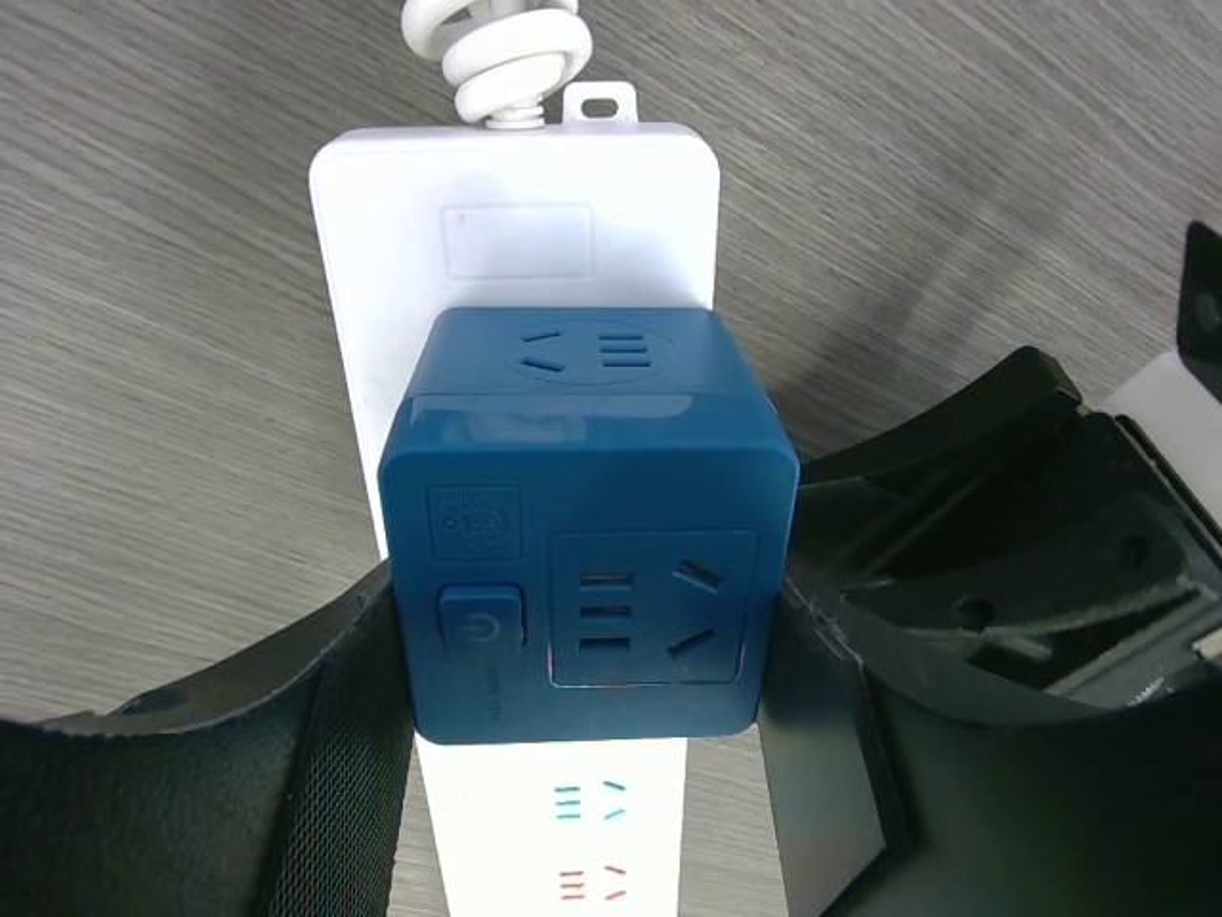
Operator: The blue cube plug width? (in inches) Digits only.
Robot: 2.2
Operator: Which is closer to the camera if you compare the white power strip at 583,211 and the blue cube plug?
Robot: blue cube plug
